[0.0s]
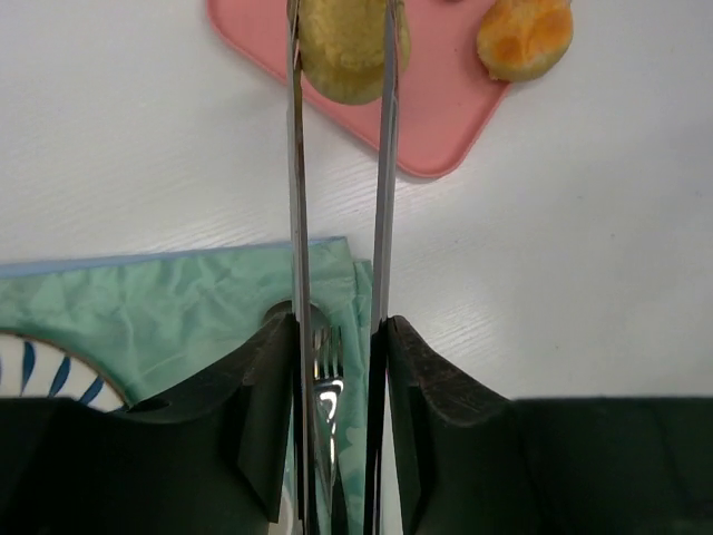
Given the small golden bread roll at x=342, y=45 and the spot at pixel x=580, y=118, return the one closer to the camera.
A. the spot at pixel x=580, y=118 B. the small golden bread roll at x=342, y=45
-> B
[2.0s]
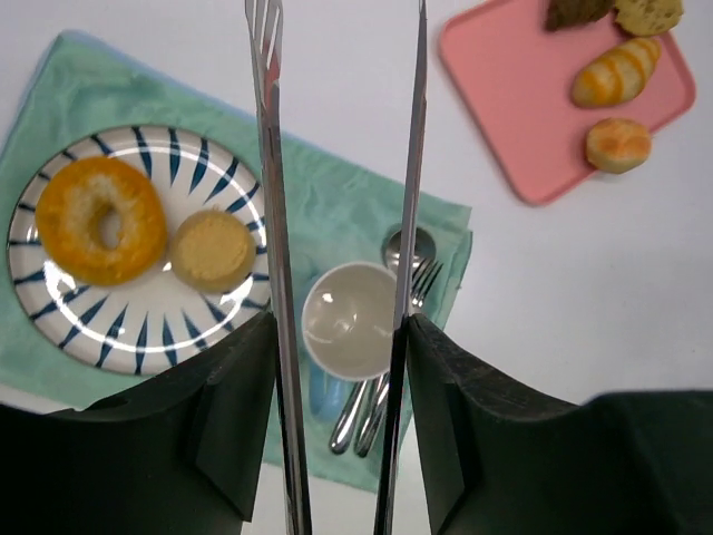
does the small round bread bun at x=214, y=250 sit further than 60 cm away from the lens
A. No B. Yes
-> A
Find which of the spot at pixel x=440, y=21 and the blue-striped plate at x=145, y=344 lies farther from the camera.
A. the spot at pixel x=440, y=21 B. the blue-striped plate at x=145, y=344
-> A
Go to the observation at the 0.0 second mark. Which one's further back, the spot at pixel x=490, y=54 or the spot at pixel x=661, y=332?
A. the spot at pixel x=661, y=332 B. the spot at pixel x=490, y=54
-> A
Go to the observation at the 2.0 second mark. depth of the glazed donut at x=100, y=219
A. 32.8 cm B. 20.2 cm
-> A
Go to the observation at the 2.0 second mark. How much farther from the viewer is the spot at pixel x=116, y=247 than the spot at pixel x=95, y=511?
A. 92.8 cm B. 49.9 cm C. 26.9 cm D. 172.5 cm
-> C
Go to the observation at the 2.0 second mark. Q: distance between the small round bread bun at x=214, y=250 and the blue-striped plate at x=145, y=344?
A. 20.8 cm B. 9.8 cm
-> B
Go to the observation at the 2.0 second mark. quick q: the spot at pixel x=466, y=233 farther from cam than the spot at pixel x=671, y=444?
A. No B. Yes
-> B
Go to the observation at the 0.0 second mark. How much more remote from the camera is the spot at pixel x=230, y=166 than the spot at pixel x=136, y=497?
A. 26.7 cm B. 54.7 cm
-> A
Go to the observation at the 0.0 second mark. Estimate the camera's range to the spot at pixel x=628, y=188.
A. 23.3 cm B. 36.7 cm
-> B
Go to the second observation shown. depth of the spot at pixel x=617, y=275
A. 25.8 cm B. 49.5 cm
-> B
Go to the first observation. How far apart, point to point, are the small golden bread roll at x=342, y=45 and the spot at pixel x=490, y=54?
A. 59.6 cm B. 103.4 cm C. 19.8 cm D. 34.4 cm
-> C
